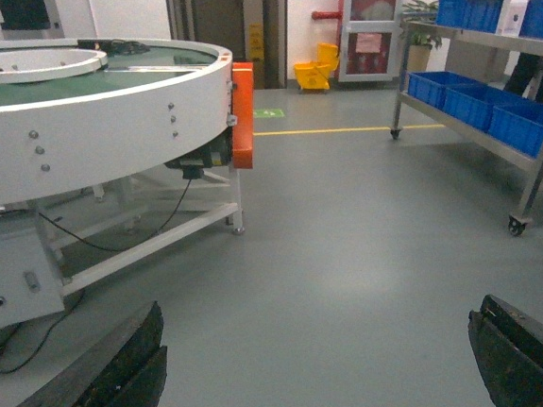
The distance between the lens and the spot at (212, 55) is 198.4cm.
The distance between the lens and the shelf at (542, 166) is 171.5cm.
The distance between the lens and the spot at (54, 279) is 122.6cm.
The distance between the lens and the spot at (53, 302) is 125.1cm.
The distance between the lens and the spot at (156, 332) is 10.0cm.
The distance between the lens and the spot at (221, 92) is 145.9cm.
